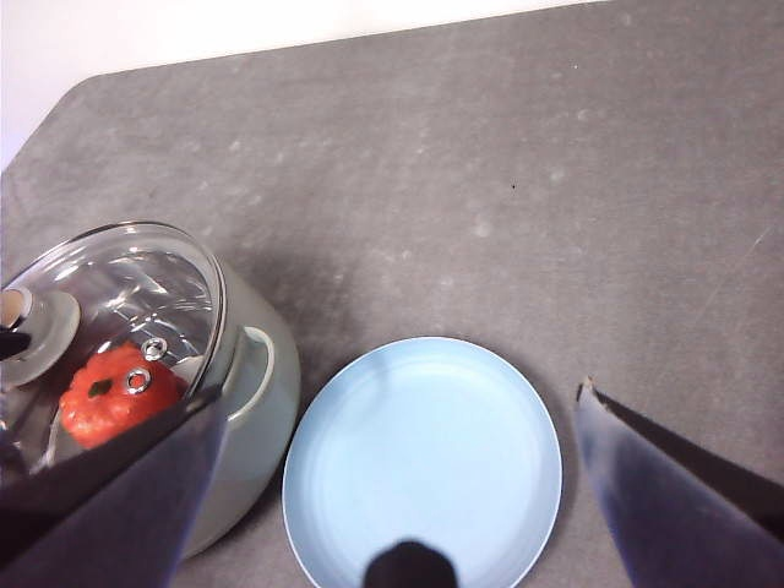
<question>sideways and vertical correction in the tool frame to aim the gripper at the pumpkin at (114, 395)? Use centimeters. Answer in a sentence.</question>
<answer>The in-plane displacement from the gripper axis to the pumpkin at (114, 395) amounts to 20 cm left and 14 cm down.</answer>
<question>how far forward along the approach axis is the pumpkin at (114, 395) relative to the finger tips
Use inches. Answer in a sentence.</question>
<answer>The fingertips would draw level with the pumpkin at (114, 395) after a forward move of 9 in.</answer>
